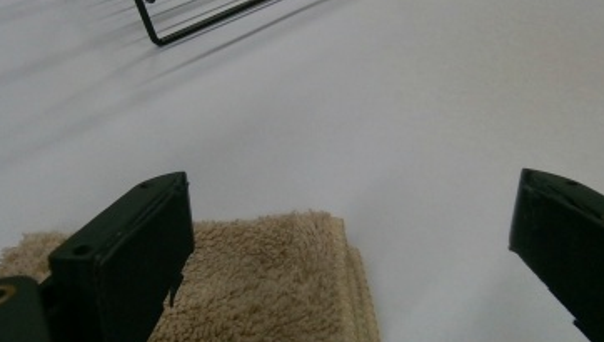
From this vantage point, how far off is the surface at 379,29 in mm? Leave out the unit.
244
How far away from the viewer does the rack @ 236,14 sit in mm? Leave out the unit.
250
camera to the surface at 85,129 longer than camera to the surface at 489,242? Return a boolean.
True
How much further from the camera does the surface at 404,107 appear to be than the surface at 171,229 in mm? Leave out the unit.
120
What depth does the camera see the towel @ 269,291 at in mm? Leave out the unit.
144
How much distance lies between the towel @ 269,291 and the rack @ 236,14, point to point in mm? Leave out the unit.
192
